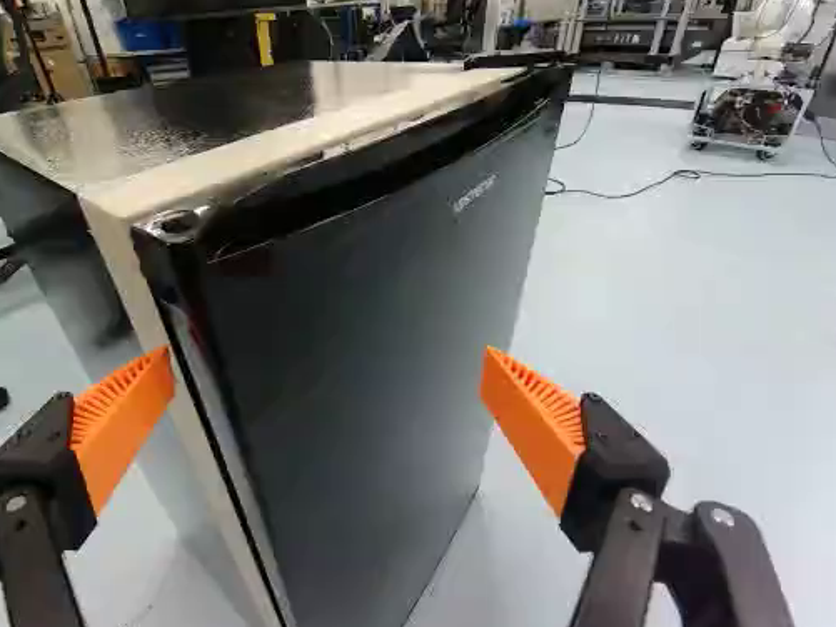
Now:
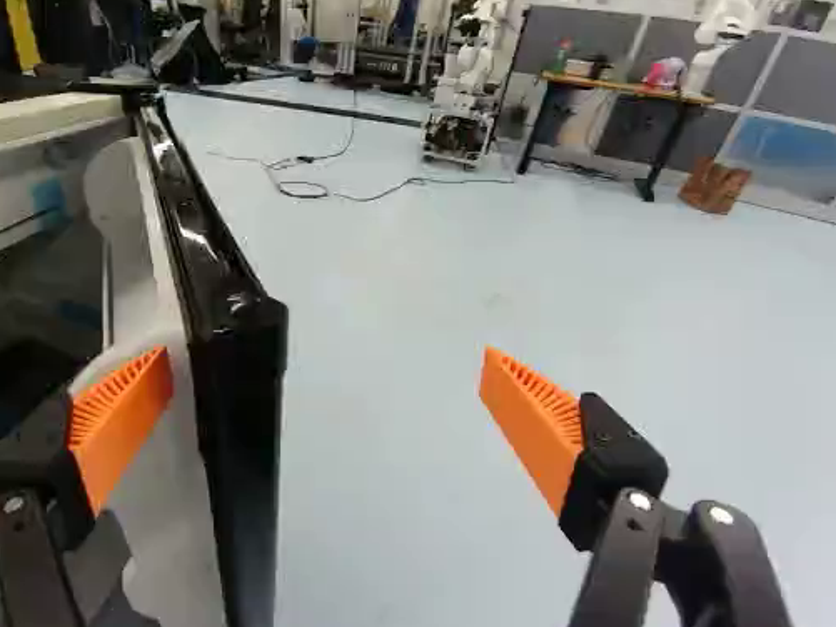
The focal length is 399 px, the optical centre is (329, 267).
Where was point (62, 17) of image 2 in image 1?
[296, 35]
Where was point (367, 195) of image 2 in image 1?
[618, 192]
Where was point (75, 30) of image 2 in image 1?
[305, 46]
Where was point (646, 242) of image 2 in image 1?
out of view
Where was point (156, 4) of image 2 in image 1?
[366, 12]
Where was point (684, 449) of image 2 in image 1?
out of view
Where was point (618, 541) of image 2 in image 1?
on the gripper
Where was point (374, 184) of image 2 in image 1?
[626, 178]
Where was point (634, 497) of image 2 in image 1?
on the gripper
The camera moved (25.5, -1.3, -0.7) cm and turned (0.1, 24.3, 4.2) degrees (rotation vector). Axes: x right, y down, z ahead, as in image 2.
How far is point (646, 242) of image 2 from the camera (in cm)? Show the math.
Same point in image 1: out of view, so can't triangulate
Depth by eye: about 232.2 cm
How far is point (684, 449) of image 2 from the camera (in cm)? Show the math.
Same point in image 1: out of view, so can't triangulate
Depth by eye: about 112.1 cm
